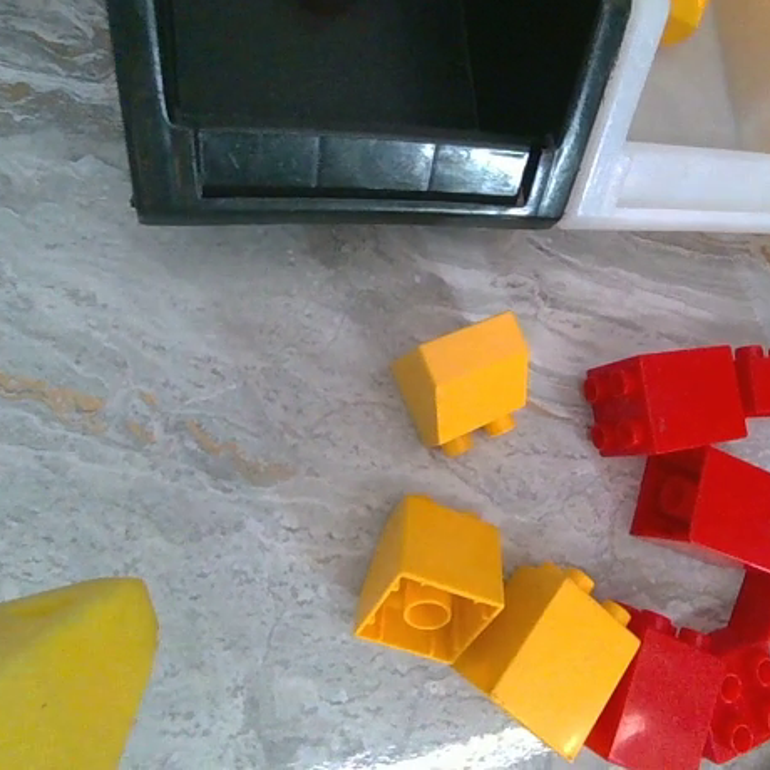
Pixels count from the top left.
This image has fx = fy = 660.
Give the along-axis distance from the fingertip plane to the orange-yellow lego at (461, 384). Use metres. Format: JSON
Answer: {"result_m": 0.096}
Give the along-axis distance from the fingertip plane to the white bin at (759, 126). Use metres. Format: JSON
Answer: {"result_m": 0.218}
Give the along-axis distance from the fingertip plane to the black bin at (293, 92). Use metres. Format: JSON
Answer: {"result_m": 0.157}
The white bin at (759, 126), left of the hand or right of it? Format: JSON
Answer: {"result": "right"}
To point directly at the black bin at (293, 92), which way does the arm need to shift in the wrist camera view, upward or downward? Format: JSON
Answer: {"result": "up"}
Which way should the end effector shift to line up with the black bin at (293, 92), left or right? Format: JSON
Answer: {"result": "left"}
